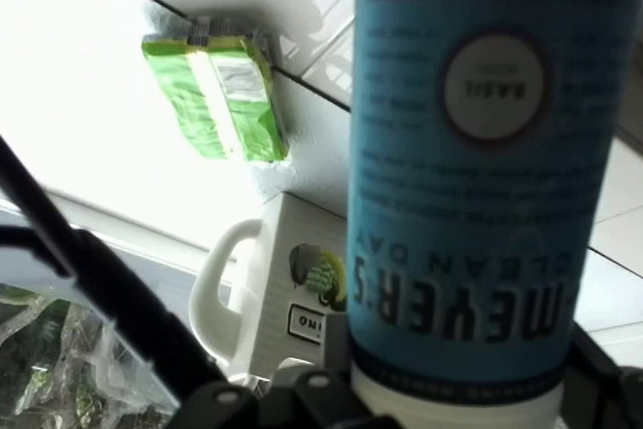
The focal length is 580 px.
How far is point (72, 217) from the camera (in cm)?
61.3
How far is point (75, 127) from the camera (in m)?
0.49
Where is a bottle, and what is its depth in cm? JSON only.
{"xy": [474, 186], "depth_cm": 11.0}
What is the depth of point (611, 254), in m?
0.60
